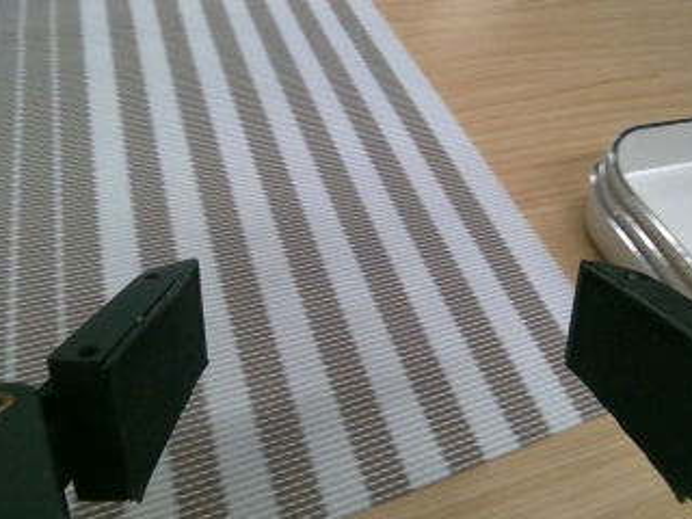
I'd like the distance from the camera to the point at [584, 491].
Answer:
5.0 inches
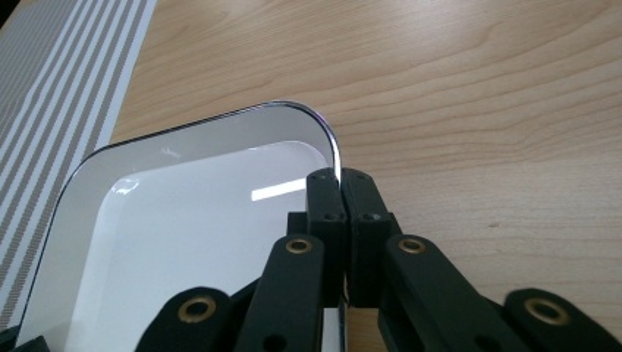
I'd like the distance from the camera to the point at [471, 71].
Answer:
6.4 inches
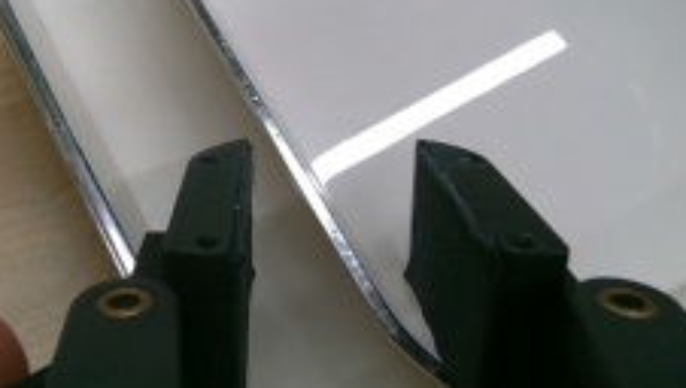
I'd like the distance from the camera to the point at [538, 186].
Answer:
5.5 inches
